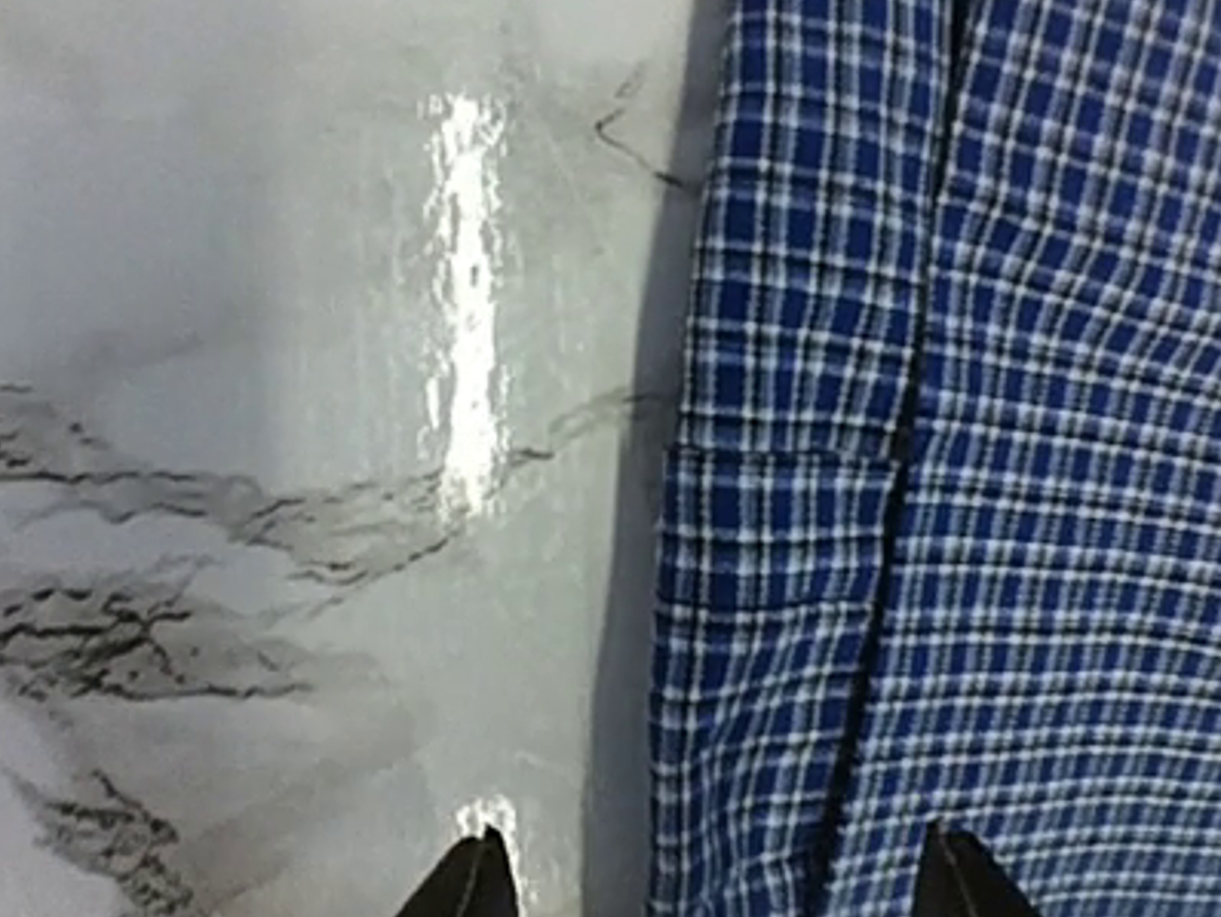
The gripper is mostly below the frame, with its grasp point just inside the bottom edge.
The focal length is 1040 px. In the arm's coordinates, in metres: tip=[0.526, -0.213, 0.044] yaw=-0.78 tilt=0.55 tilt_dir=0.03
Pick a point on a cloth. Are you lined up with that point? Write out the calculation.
Cloth: at (1167, 513)
Spot straight below the gripper: (603, 745)
Offset right in the image ≈ 0.074 m
Offset up in the image ≈ 0.027 m
Image right, in the arm's axes = (cos(yaw), sin(yaw)) = (cos(-0.78), sin(-0.78)) = (0.711, -0.703)
Image up, in the arm's axes = (-sin(yaw), cos(yaw)) = (0.703, 0.711)
Move = offset right × image right + offset up × image up = 0.074 × (0.711, -0.703) + 0.027 × (0.703, 0.711) = (0.072, -0.033) m
New position = tip + move = (0.526, -0.213) + (0.072, -0.033) = (0.598, -0.246) m
Distance to move = √(0.072² + (-0.033)²) = 0.079 m
Lined up (within 0.02 m)? 0.079 ≥ 0.02, so no
